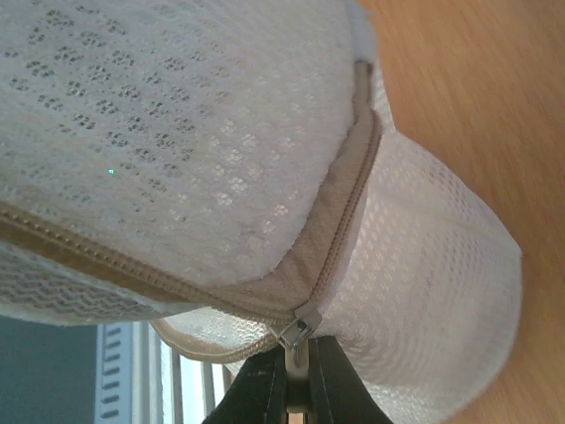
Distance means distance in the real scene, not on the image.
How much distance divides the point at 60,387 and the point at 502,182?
1.317 ft

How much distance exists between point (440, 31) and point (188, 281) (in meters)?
0.308

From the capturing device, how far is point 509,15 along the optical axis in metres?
0.276

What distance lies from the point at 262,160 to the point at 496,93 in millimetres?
236

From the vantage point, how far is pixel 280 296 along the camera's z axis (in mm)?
83

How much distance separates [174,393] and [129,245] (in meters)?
0.272

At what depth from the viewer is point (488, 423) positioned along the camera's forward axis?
0.668ft

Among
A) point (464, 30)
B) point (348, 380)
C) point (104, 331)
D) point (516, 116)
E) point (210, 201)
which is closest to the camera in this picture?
point (348, 380)

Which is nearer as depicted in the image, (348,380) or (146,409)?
(348,380)

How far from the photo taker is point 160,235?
0.077m

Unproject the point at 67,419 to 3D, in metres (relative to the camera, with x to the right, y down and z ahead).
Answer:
(-0.187, 0.180, 0.341)

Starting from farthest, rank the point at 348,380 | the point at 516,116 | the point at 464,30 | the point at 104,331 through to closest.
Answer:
the point at 104,331, the point at 464,30, the point at 516,116, the point at 348,380

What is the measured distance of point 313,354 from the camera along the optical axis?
0.075 meters

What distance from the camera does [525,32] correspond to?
266 mm

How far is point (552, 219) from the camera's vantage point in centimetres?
22.0

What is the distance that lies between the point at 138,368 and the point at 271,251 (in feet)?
0.946

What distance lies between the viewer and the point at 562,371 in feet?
0.642

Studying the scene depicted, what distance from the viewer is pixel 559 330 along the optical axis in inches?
7.94

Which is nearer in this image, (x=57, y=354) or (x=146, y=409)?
(x=146, y=409)

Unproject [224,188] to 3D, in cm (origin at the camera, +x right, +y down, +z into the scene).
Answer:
(-1.3, -0.5, 8.7)

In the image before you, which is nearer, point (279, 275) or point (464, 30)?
point (279, 275)

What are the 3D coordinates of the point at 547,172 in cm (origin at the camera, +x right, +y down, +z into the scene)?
(16.0, -2.4, 23.0)
